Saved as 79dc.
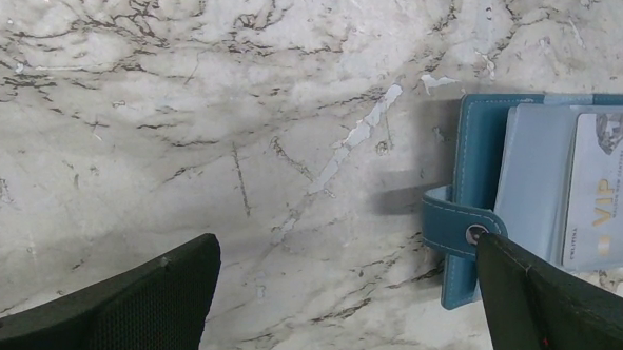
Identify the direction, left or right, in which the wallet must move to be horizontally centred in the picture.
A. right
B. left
B. left
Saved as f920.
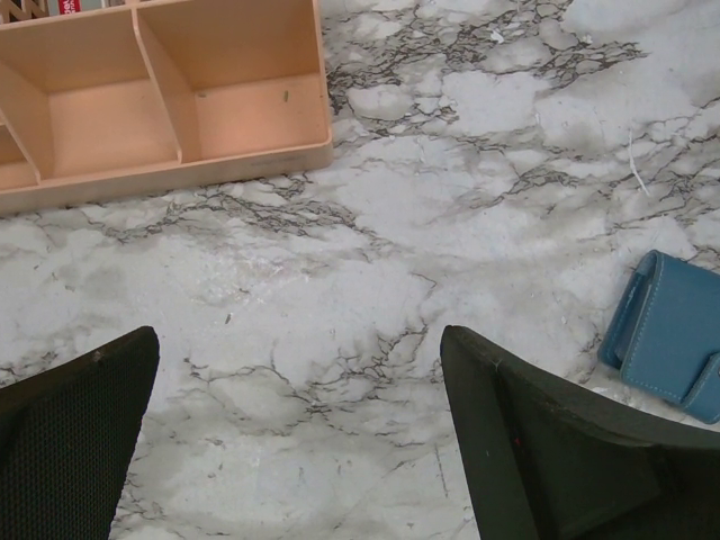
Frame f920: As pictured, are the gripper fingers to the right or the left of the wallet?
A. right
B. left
B. left
